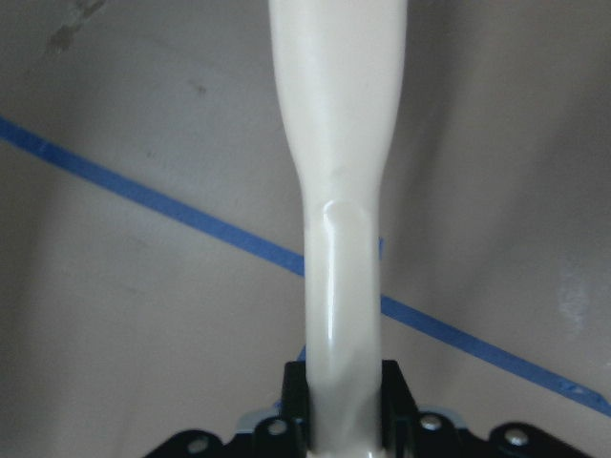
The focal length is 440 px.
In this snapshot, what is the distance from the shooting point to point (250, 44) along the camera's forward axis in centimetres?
21.9

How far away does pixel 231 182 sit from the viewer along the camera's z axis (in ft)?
0.780

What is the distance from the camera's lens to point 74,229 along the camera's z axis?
9.86 inches

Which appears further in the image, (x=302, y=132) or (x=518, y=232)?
(x=518, y=232)

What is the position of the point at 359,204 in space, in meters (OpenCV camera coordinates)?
(0.016, -0.008, 0.137)

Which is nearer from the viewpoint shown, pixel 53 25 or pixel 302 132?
pixel 302 132

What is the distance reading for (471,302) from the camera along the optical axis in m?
0.248

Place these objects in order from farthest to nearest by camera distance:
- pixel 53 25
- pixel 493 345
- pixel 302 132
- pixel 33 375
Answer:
pixel 33 375 > pixel 493 345 > pixel 53 25 > pixel 302 132

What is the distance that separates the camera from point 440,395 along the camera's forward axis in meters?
0.265

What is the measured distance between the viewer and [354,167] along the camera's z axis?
0.442 feet

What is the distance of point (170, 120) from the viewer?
0.231 meters

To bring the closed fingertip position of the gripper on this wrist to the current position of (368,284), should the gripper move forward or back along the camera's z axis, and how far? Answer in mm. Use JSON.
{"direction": "back", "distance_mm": 22}

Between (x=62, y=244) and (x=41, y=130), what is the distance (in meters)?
0.064

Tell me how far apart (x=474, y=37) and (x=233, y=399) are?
24.1cm

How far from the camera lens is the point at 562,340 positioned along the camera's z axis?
0.251 metres

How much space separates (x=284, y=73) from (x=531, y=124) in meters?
0.146

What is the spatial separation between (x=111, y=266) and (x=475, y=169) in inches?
8.18

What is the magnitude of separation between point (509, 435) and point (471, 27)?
0.182 meters

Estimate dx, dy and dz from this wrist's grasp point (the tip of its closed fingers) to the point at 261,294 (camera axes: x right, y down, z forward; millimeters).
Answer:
(-38, -20, 93)

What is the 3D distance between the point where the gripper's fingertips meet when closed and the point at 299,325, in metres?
0.099

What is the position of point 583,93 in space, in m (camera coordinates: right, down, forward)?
(0.135, -0.066, 0.216)

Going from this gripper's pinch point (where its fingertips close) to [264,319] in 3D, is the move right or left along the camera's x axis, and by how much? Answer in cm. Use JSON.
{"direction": "left", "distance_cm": 3.6}

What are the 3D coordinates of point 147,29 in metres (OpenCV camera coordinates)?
(-0.079, -0.099, 0.220)

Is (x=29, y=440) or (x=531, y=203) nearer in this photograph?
(x=531, y=203)

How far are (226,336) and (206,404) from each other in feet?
0.164

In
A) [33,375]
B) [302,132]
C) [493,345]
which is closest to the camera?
[302,132]

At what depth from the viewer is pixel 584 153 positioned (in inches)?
8.78
